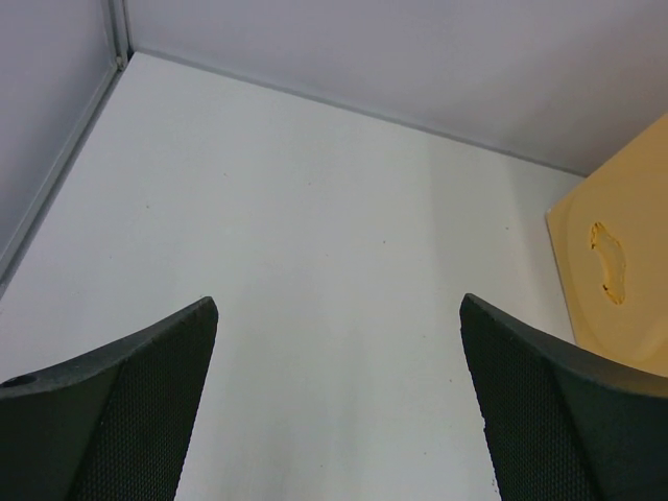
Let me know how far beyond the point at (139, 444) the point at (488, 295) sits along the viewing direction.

21.8 inches

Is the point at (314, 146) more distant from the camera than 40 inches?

no

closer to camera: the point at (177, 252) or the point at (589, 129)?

the point at (177, 252)

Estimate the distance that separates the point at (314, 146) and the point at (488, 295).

14.9 inches

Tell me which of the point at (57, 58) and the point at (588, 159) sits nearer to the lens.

the point at (57, 58)

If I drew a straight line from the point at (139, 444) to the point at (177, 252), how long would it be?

18.3 inches

